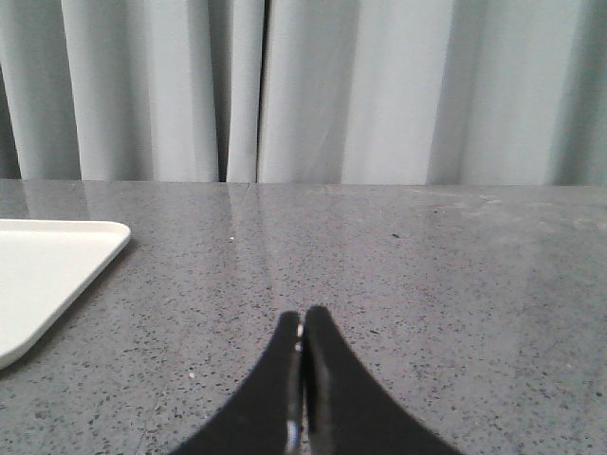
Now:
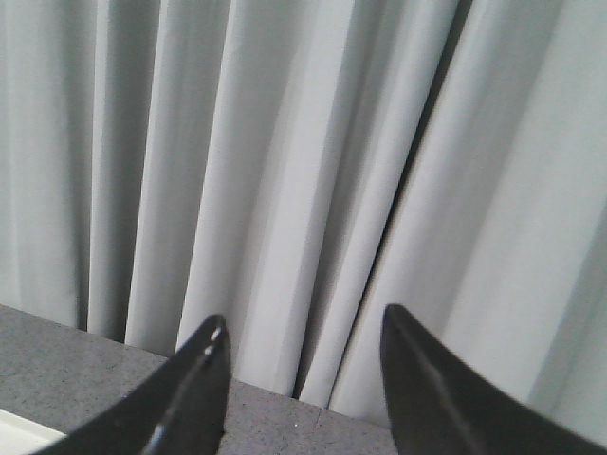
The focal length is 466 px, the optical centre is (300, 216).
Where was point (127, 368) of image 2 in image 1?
[30, 188]
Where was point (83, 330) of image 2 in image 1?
out of view
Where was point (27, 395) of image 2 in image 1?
out of view
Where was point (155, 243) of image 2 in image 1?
[22, 50]
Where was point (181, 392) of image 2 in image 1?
on the gripper
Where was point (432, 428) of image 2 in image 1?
on the gripper
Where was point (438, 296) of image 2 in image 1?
[338, 36]
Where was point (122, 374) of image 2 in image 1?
[25, 192]
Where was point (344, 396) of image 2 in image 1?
[270, 163]
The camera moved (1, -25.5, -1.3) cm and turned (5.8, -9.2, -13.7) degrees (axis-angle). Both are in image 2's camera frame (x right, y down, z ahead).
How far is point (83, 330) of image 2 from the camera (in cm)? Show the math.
In image 1: out of view, so can't triangulate
Depth ≈ 74.4 cm
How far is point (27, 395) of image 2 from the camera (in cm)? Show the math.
In image 1: out of view, so can't triangulate
Depth ≈ 57.8 cm
